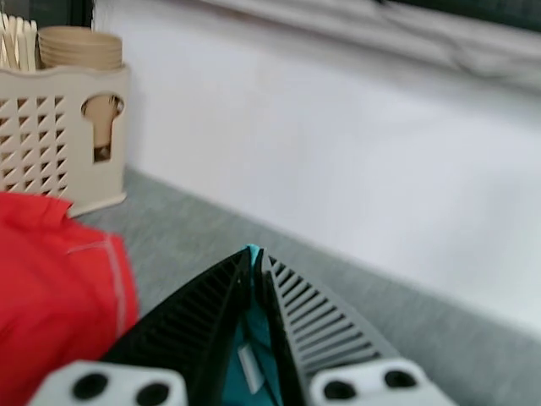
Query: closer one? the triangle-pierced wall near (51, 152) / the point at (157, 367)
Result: point at (157, 367)
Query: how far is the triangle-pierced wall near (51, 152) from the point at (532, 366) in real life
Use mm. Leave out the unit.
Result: 510
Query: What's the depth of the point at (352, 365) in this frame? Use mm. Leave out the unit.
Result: 78
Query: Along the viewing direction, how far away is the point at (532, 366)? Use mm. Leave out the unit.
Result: 362
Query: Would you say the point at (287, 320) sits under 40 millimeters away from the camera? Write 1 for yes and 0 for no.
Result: 0
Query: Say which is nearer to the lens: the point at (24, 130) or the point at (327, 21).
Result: point at (24, 130)
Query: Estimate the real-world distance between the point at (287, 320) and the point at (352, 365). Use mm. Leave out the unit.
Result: 21
